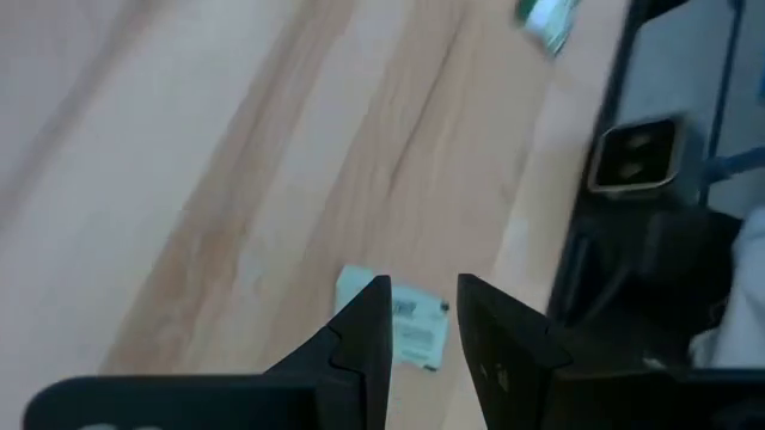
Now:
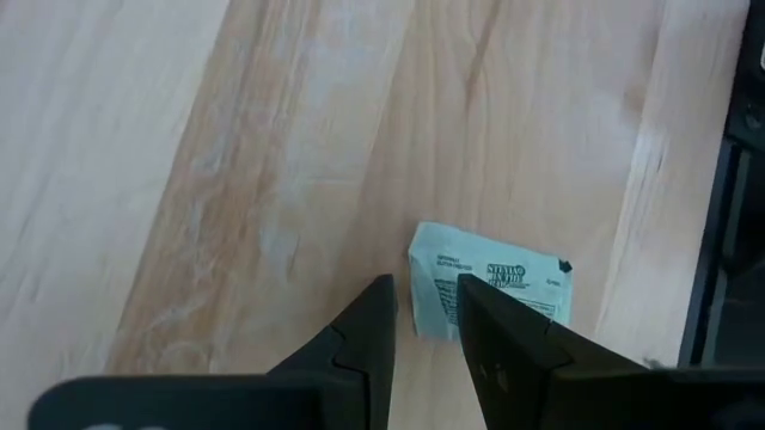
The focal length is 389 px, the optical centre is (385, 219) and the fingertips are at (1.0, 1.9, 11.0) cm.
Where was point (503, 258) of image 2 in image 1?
[402, 296]
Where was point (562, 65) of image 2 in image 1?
[458, 169]
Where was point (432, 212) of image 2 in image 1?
[357, 258]
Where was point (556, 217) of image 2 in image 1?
[443, 272]
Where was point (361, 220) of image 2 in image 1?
[307, 260]
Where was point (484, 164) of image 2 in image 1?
[397, 230]
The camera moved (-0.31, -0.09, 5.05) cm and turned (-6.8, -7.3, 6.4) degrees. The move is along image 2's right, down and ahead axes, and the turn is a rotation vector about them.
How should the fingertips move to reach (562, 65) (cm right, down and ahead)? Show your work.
In image 1: (458, 169)
Lens distortion: small
Without the rotation = (458, 169) rotated by (6.8, 7.3, -6.4) degrees = (504, 107)
Shift in x = 504 − 562 = -58 px
Pixels from centre = 504 − 385 = 119 px
Depth = (focal length × move right − pixels from centre × move ahead) ÷ shift = (389 × (-0.31) − 119 × 5.05) ÷ (-58) = (-120.59 − 600.95) ÷ (-58) = -721.54 ÷ (-58) = 12.4 cm
Right of the camera = (x − centre x) × depth ÷ focal length = (562 − 385) × 12.4 ÷ 389 = 5.6 cm
Down from the camera = (y − centre y) × depth ÷ focal length = (65 − 219) × 12.4 ÷ 389 = -4.9 cm
Offset = (right, down, depth) − fingertips = (5.6, -4.9, 12.4) − (1.0, 1.9, 11.0) = (4.6, -6.8, 1.4) cm
Between the fingers? no
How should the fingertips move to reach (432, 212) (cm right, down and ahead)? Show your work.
In image 1: (357, 258)
Lens distortion: small
Without the rotation = (357, 258) rotated by (6.8, 7.3, -6.4) degrees = (409, 212)
Shift in x = 409 − 432 = -23 px
Pixels from centre = 409 − 385 = 24 px
Depth = (focal length × move right − pixels from centre × move ahead) ÷ shift = (389 × (-0.31) − 24 × 5.05) ÷ (-23) = (-120.59 − 121.2) ÷ (-23) = -241.79 ÷ (-23) = 10.5 cm
Right of the camera = (x − centre x) × depth ÷ focal length = (432 − 385) × 10.5 ÷ 389 = 1.3 cm
Down from the camera = (y − centre y) × depth ÷ focal length = (212 − 219) × 10.5 ÷ 389 = -0.2 cm
Offset = (right, down, depth) − fingertips = (1.3, -0.2, 10.5) − (1.0, 1.9, 11.0) = (0.3, -2.1, -0.5) cm
Between the fingers? no
